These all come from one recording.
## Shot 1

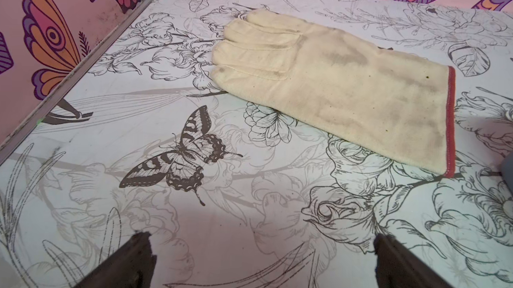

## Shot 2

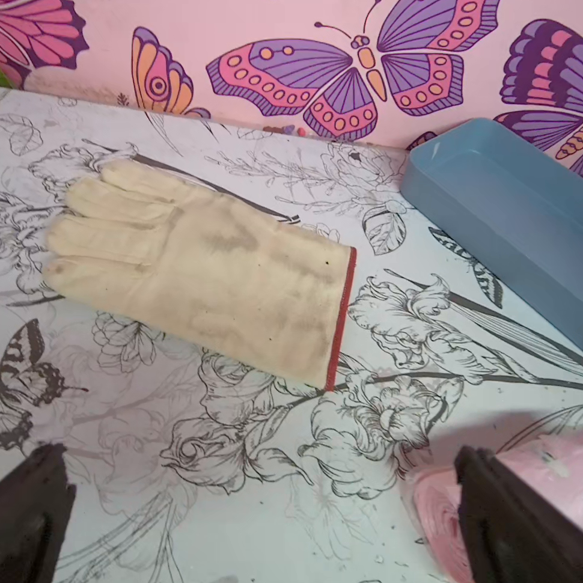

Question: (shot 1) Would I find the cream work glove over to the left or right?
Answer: Right

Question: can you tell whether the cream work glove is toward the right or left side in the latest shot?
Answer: Left

